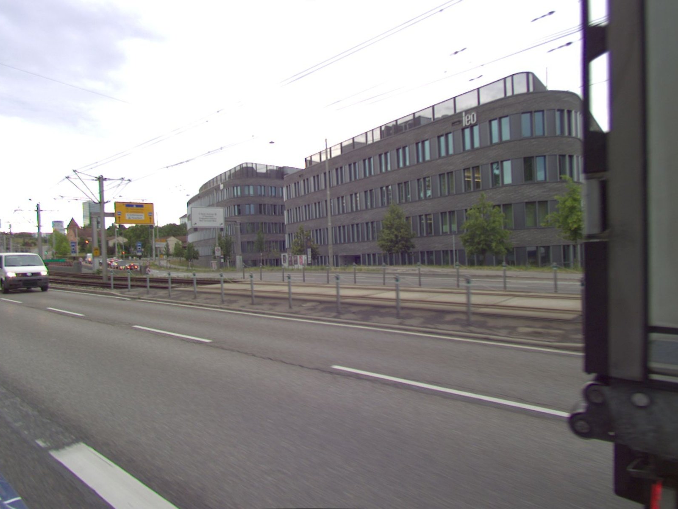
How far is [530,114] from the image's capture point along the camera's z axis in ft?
3.82

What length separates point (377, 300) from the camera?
13231 millimetres

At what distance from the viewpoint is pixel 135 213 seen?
47.6 metres

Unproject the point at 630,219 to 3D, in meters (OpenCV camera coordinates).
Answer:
(22.57, -2.60, 34.34)

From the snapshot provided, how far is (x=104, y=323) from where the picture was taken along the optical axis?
10.4 metres

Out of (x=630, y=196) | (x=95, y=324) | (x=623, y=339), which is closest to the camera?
(x=623, y=339)

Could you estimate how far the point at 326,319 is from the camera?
10.4 metres

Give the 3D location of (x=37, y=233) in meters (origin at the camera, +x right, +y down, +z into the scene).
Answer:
(-33.99, -2.25, 45.61)

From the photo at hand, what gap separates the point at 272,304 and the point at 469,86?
12307 millimetres

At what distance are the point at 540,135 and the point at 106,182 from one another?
34309 mm

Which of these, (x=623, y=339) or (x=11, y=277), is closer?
(x=623, y=339)

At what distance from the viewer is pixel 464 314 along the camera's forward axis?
31.7 ft

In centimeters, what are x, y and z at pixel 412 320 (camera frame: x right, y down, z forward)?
(160, 142, 945)

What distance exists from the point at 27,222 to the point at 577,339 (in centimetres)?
5371

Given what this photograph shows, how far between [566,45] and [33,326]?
40.4 ft

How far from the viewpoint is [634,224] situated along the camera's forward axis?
112 feet

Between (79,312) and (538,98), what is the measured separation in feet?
49.0

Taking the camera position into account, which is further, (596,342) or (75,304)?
(75,304)

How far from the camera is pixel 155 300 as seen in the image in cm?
1593

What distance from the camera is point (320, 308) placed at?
11806mm

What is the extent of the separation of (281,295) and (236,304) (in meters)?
2.57

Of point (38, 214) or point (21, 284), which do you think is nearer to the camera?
point (21, 284)

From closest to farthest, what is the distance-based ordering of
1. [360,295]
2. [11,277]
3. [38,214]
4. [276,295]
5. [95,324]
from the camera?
[95,324]
[360,295]
[276,295]
[11,277]
[38,214]
